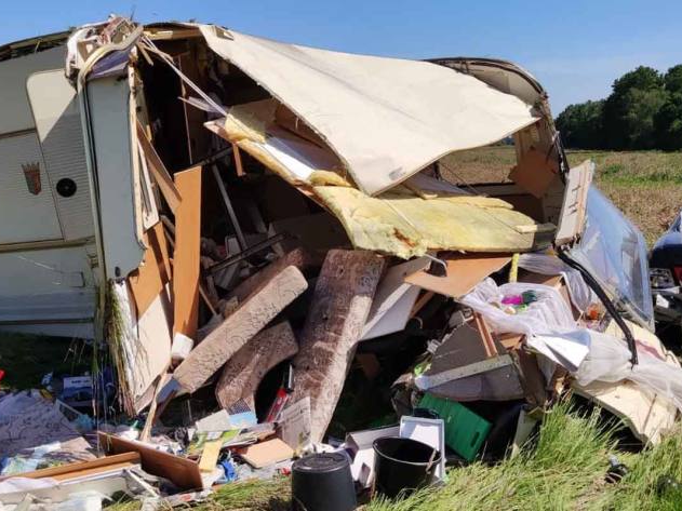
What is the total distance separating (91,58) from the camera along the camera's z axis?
3806 millimetres

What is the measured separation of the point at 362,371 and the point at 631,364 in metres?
1.93

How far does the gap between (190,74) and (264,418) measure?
317 cm

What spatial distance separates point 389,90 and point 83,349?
4031 mm

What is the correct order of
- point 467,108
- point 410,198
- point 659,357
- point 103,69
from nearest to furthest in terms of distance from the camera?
point 103,69
point 659,357
point 410,198
point 467,108

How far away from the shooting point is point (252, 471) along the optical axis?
373cm

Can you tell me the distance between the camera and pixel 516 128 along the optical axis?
21.2ft

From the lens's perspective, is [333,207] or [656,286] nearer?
[333,207]

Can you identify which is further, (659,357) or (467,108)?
(467,108)

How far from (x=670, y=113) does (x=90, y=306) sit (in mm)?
55840

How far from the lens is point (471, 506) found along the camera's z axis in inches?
119

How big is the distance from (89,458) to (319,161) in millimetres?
2609

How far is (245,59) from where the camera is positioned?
16.0 feet

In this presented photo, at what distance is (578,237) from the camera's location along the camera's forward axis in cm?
510

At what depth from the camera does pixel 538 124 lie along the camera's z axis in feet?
23.9

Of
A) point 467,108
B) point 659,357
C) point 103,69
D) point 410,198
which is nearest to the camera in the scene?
point 103,69

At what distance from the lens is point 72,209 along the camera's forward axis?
18.3 feet

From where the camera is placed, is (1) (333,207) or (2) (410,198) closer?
(1) (333,207)

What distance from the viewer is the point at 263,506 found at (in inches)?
129

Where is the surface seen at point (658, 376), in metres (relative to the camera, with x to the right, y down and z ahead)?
(1.98, 0.76, 3.93)

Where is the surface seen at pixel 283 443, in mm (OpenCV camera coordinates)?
(-363, 1193, 3956)

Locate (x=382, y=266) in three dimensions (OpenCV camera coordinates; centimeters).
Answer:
(29, 8, 434)

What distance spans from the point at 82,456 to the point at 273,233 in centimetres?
251
